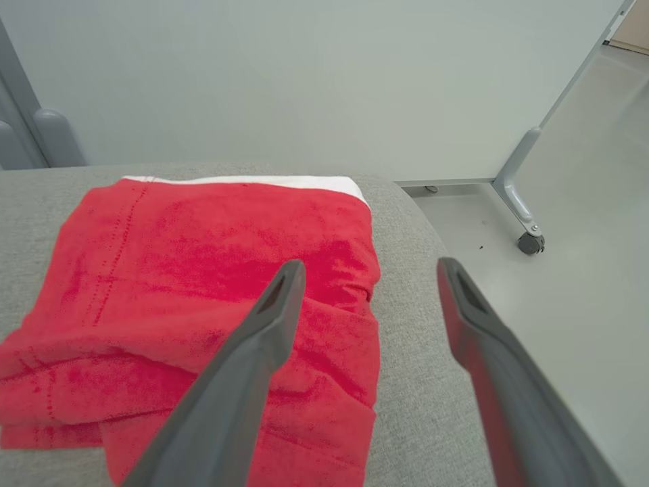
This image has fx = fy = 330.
The depth of the surface at (401, 442) is seventeen centimetres.
From where the picture was taken, the surface at (566, 445) is about five centimetres away.
Of the two, the surface at (151, 29) and the floor near (634, 305), the farther is the floor near (634, 305).
Judging by eye, the surface at (382, 308) is twenty-two centimetres from the camera.
